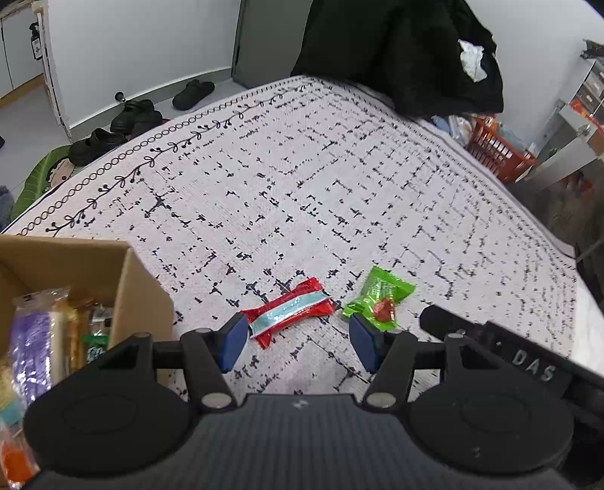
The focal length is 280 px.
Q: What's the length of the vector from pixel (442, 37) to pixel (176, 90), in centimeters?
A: My estimate is 123.5 cm.
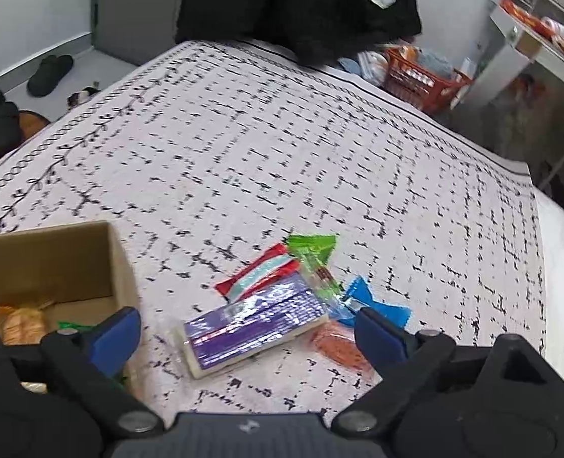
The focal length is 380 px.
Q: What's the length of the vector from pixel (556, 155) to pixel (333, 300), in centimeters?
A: My estimate is 86.5 cm.
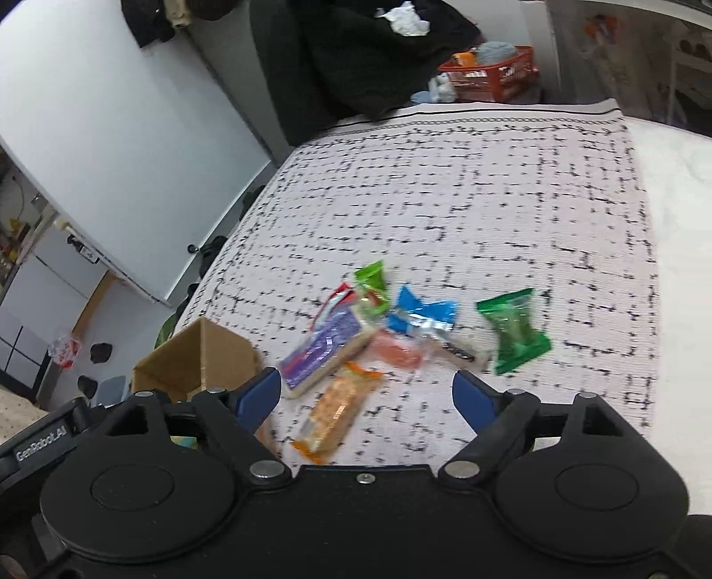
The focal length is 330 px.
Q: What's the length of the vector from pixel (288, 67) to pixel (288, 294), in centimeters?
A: My estimate is 43.6 cm.
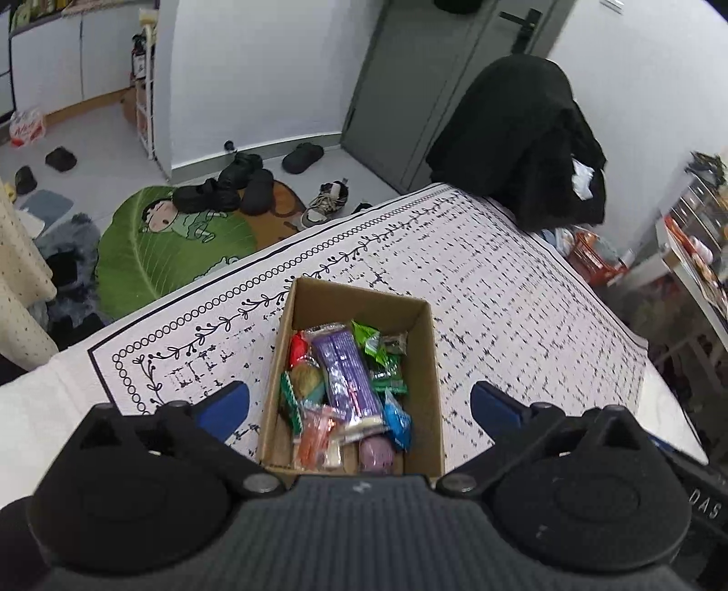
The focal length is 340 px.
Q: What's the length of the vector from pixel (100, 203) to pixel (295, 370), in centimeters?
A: My estimate is 126.9 cm.
